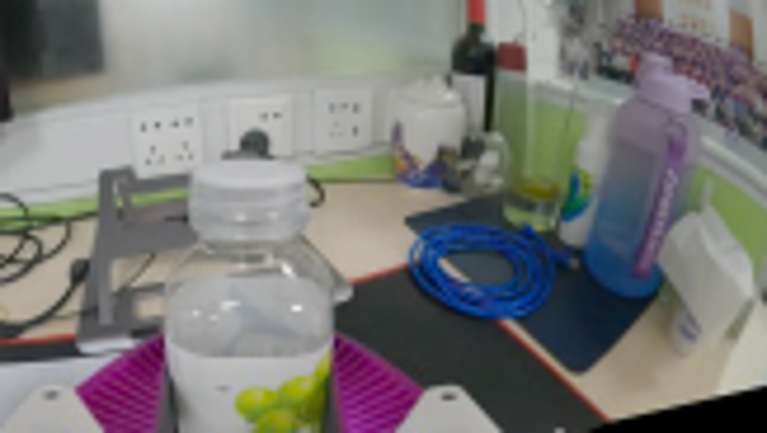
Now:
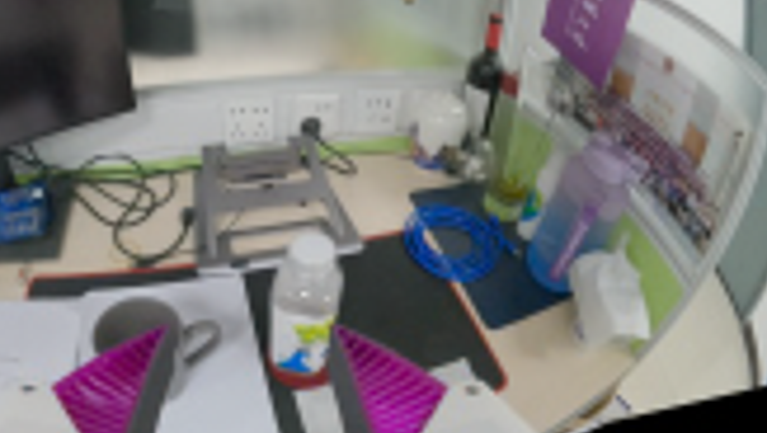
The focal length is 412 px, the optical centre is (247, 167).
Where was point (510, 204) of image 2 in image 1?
[544, 208]
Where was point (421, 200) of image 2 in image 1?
[422, 223]
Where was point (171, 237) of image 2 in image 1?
[53, 298]
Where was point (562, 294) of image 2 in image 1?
[650, 294]
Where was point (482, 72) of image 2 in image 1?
[471, 55]
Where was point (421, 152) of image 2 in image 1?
[410, 164]
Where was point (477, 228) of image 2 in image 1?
[511, 244]
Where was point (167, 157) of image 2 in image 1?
[64, 199]
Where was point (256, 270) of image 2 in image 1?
hidden
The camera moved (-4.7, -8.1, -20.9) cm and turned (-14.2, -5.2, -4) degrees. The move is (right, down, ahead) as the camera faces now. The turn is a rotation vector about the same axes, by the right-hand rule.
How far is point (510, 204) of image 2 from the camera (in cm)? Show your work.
Same point in image 1: (544, 208)
Lens distortion: too large to triangulate
Estimated depth ≈ 57.2 cm
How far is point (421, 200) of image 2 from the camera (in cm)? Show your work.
Same point in image 1: (422, 223)
Lens distortion: too large to triangulate
Estimated depth ≈ 62.9 cm
